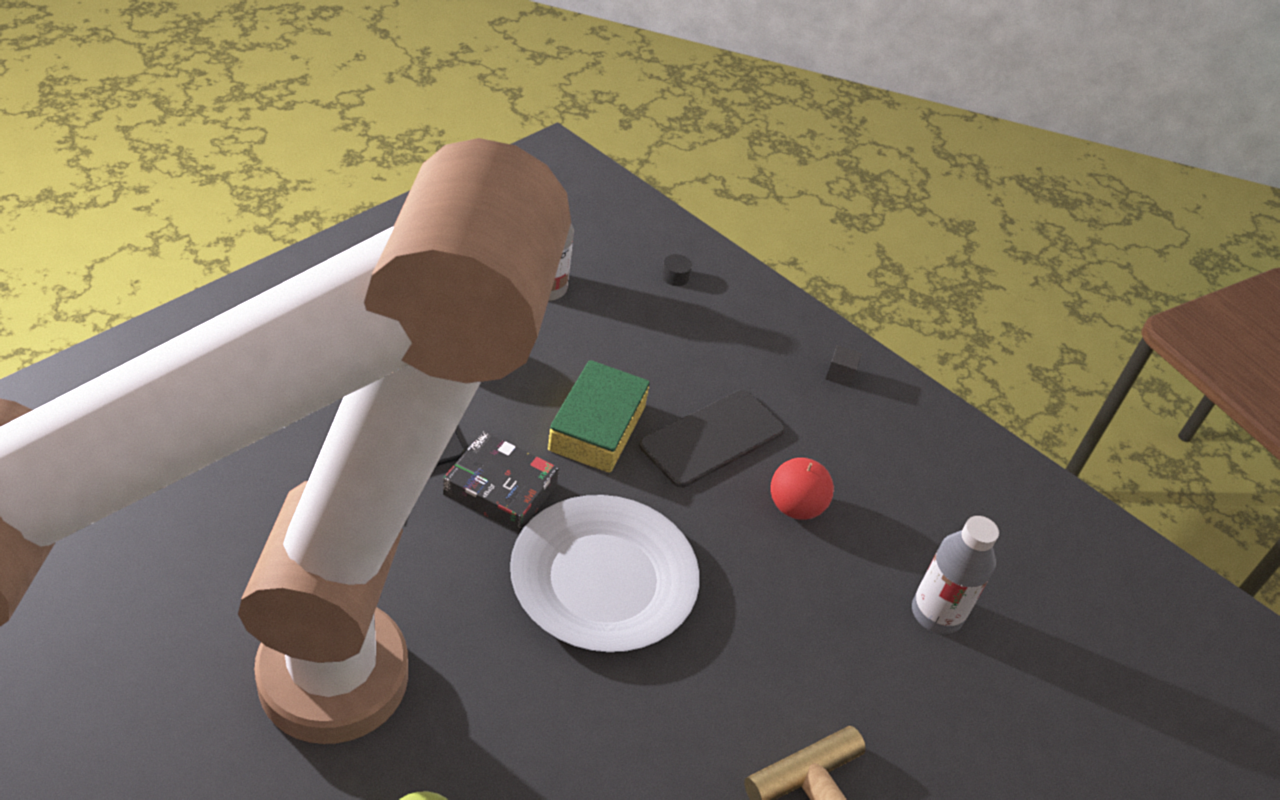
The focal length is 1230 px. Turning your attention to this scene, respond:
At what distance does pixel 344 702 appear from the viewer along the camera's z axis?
102.1 cm

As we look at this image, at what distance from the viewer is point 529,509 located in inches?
47.33

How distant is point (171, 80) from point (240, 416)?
8.616 feet

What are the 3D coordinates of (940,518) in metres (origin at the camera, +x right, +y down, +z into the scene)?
(0.316, 0.125, 1.292)

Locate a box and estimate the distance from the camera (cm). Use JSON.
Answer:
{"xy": [500, 481], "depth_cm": 121.4}

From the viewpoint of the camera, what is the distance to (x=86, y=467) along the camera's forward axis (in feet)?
2.270

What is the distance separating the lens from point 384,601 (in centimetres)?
113.4

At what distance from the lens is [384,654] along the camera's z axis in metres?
1.057

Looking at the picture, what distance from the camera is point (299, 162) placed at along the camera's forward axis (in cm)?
286.1

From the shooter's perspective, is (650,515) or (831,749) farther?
(650,515)

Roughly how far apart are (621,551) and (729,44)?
2535mm

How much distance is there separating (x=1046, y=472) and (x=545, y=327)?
58.5 cm

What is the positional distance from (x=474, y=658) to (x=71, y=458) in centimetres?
49.1

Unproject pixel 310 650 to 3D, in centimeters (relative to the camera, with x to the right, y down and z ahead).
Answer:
(-25.3, 19.2, 94.3)

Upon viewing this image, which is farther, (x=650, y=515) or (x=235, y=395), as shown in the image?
(x=650, y=515)

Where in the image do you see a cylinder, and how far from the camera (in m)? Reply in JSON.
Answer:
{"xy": [676, 270], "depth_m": 1.481}

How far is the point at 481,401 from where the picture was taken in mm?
1322

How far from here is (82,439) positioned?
690mm

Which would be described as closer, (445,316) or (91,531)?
(445,316)
